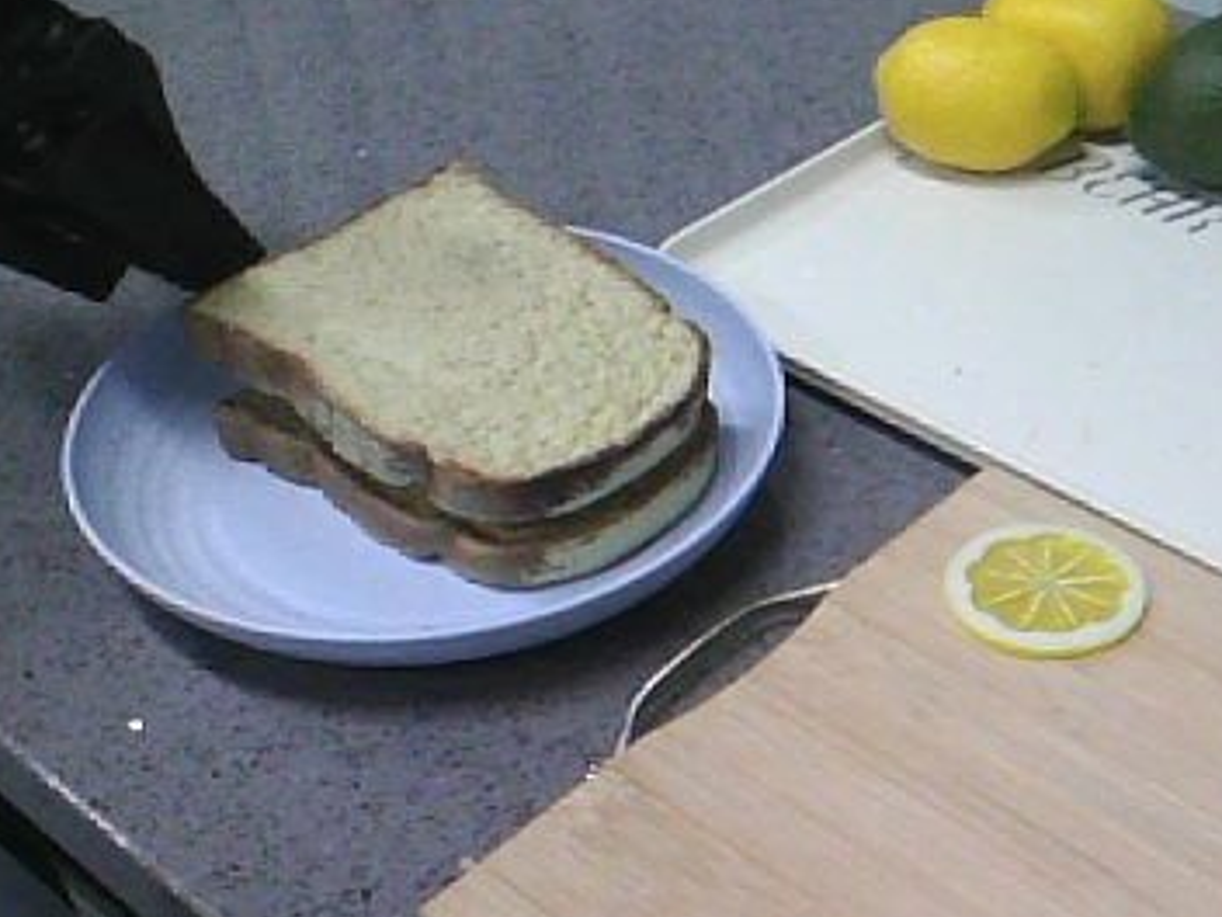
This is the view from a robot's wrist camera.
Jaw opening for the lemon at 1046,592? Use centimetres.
Something like 5.8 centimeters.

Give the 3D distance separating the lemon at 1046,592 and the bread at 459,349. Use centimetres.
About 19.2 centimeters apart.

